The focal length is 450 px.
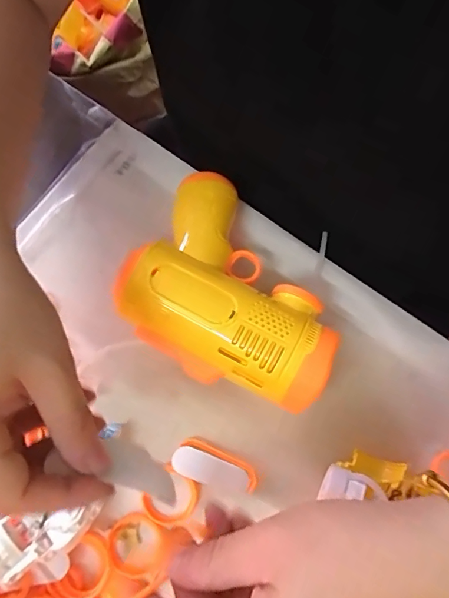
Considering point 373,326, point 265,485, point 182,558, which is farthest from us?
point 373,326

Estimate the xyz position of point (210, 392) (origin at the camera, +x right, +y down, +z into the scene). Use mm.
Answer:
(-9, 63, 304)

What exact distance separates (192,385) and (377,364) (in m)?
0.127

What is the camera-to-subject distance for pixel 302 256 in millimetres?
323

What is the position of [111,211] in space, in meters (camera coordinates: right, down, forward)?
(-0.084, -0.065, 0.335)

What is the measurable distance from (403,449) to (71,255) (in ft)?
0.863

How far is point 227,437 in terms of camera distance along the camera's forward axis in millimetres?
296

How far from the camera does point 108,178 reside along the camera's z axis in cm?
33.7

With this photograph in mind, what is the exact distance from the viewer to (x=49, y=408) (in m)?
0.185

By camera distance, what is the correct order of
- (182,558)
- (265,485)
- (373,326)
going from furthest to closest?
1. (373,326)
2. (265,485)
3. (182,558)

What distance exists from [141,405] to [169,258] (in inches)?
3.95

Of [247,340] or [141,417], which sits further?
[141,417]

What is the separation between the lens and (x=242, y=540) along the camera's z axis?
0.609ft

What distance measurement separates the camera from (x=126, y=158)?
0.340 metres

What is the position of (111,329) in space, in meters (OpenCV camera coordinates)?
(-0.077, 0.021, 0.309)

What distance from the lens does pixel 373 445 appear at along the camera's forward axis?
292 millimetres

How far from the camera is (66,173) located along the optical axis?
338 millimetres

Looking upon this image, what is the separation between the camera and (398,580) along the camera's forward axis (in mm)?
162

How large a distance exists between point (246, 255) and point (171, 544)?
0.186 m

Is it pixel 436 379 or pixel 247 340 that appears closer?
pixel 247 340

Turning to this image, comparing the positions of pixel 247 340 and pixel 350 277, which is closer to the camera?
pixel 247 340

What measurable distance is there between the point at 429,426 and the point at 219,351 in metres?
0.149

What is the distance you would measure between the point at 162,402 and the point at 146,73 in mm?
448
